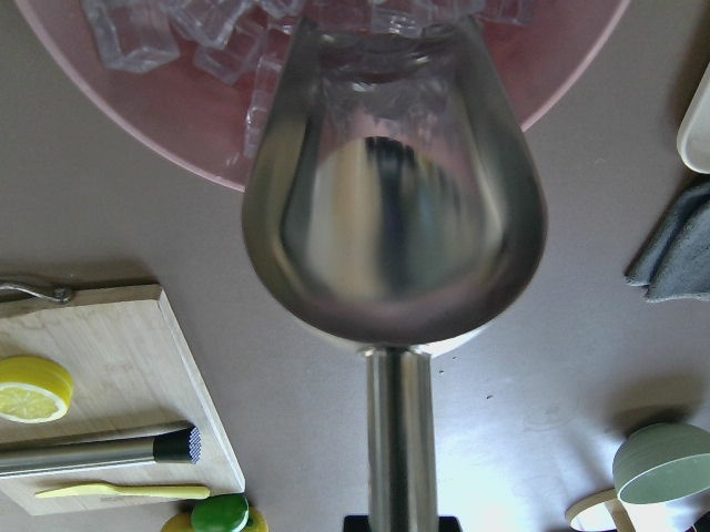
[INFO] nearer of point column 492, row 162 and point column 166, row 419: point column 492, row 162
[INFO] point column 690, row 426 observed depth: 590 millimeters
[INFO] range to point column 369, row 368: 116 millimeters
[INFO] camera-nearest of point column 340, row 36 and point column 250, row 398: point column 340, row 36
[INFO] point column 340, row 36–point column 690, row 426 distance: 640 millimeters
[INFO] lens-to-point column 272, row 492 distance: 628 millimeters
[INFO] 3D dist point column 492, row 162 to point column 369, row 368: 63 millimeters
